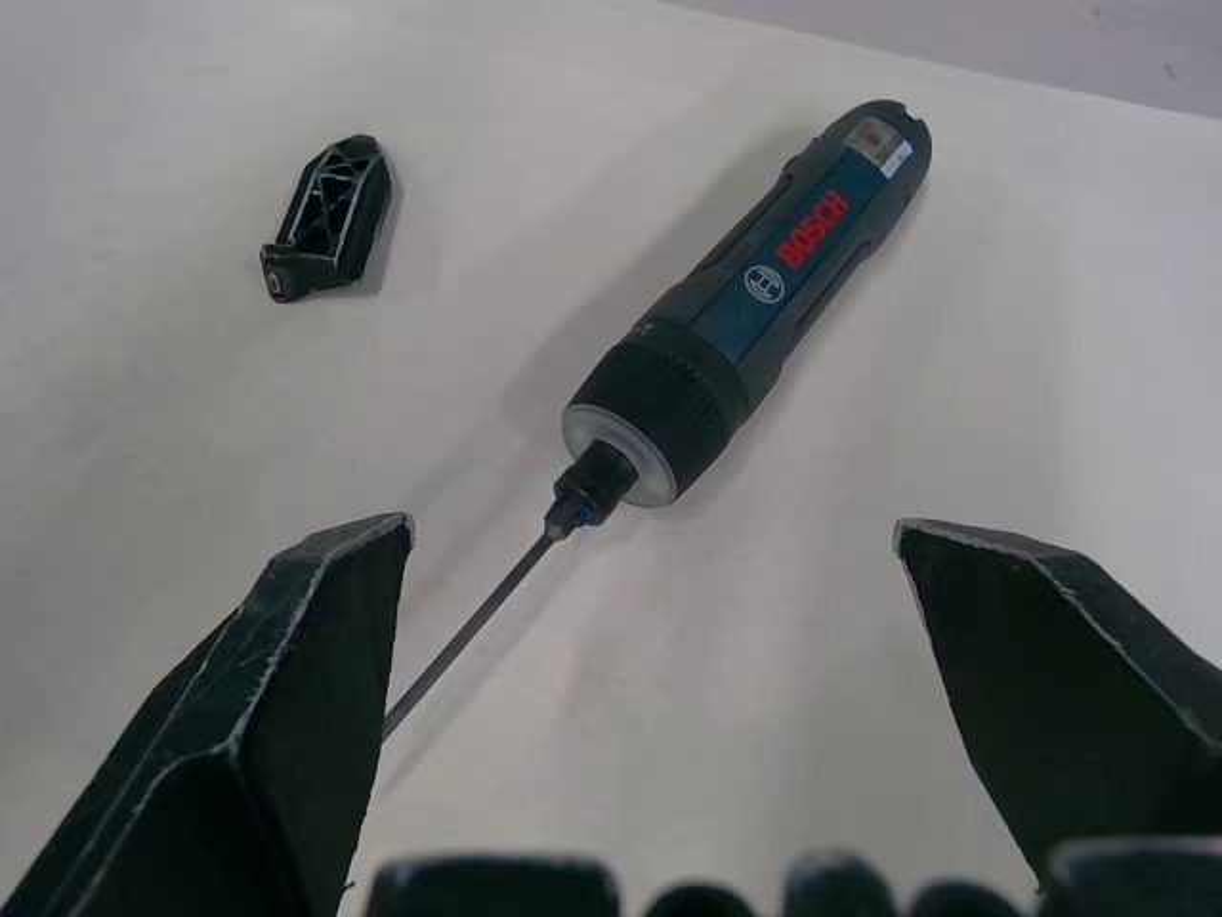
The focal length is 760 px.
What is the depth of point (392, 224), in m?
0.229
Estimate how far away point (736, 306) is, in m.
0.190
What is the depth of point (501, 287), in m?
0.222
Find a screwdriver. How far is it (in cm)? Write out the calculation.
Pixel: (659, 409)
Edges: (591, 372), (699, 472)
Span in the image = sqrt((699 - 591)**2 + (472 - 372)**2) = 147 px
Physical span ~ 3.6 cm
Distance from the camera = focal length * physical span / span in the image = 760 * 3.6 / 147 = 18.6 cm
